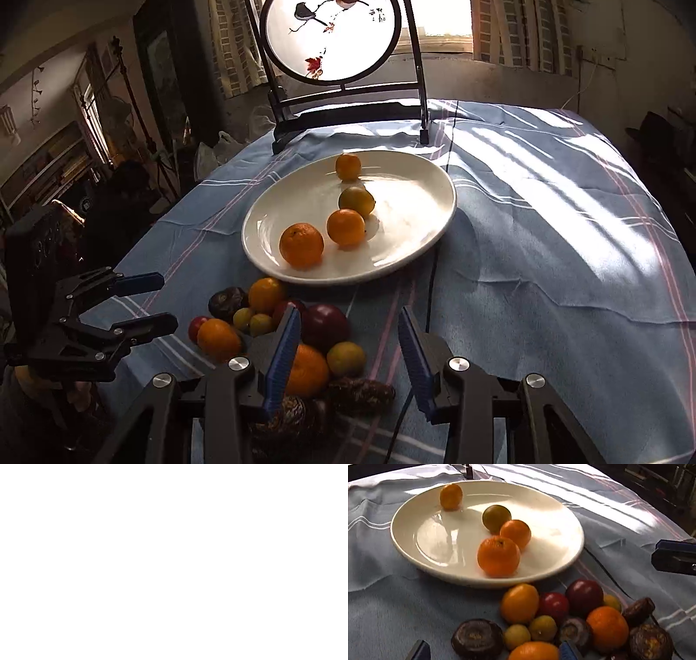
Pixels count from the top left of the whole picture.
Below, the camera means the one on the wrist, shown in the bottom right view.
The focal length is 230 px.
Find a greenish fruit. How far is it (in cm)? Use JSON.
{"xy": [496, 517], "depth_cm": 29.4}
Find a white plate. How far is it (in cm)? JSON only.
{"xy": [422, 550], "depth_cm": 27.0}
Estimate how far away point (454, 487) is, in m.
0.34
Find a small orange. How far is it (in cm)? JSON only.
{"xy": [451, 496], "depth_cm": 33.6}
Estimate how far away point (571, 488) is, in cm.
50.4
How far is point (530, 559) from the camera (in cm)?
27.8
